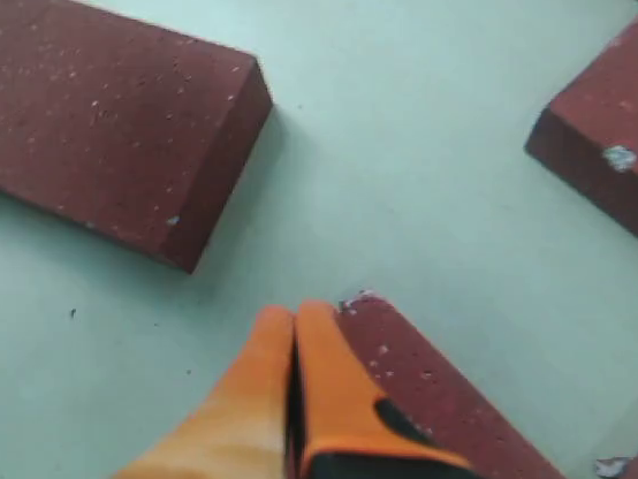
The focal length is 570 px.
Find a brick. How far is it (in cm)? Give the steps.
Location: (119, 123)
Opposite edges: (35, 204), (111, 13)
Size in the image = √((111 − 35)² + (204 − 13)²) = 206 px
Actual size ≈ 11.5 cm
Distance from the camera = focal length × actual size ÷ size in the image = 570 × 11.5 ÷ 206 = 31.8 cm
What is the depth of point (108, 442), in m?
0.290
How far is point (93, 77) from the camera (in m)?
0.309
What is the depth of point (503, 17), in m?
0.344
